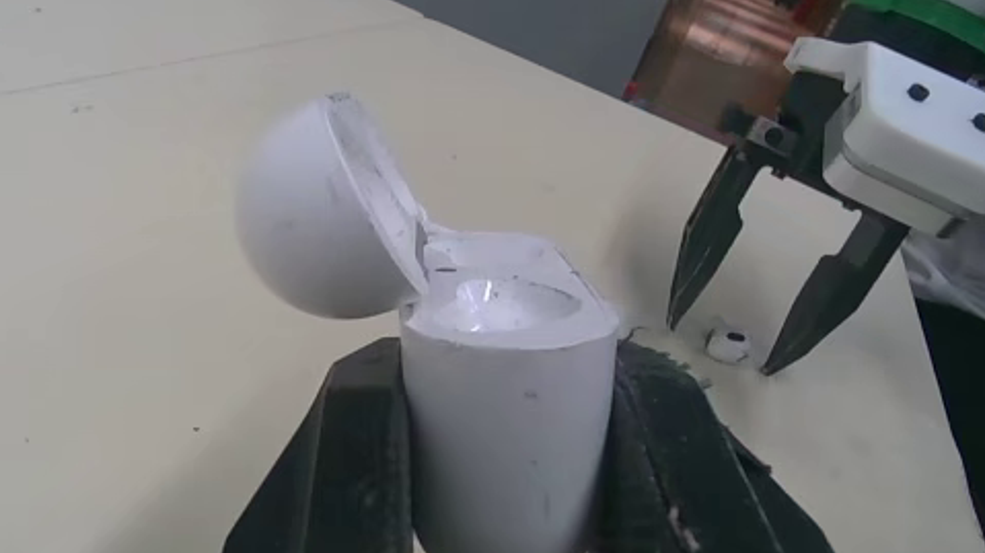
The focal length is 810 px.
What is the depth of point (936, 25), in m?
0.241
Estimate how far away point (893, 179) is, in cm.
21.1
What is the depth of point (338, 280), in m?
0.079
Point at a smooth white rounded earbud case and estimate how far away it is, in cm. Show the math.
Position in the image: (480, 424)
Endpoints: (319, 101), (588, 542)
Apparent size = √((588 − 319)² + (542 − 101)²) = 517 px
True size ≈ 4.9 cm
Distance from the camera = focal length × true size / apparent size = 810 × 4.9 / 517 = 7.7 cm
